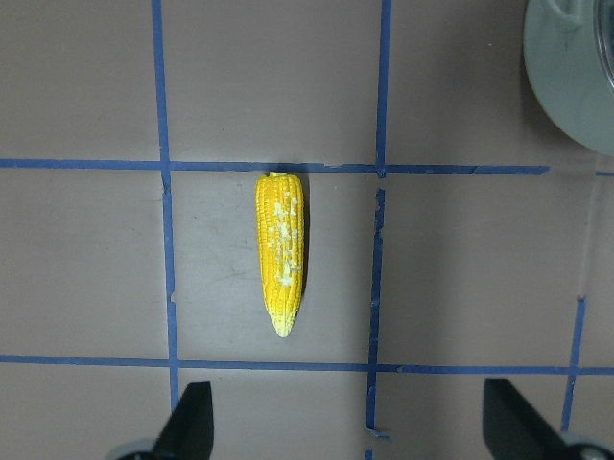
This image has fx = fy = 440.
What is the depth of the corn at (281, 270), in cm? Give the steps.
Real size ≈ 18.1 cm
Edges: (277, 172), (284, 336)
Size in the image = √((284 - 277)² + (336 - 172)²) = 164 px
Distance = focal length × real size / size in the image = 440 × 18.1 / 164 = 48.6 cm
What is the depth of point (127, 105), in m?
0.478
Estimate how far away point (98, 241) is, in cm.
50.7
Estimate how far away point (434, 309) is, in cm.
51.6
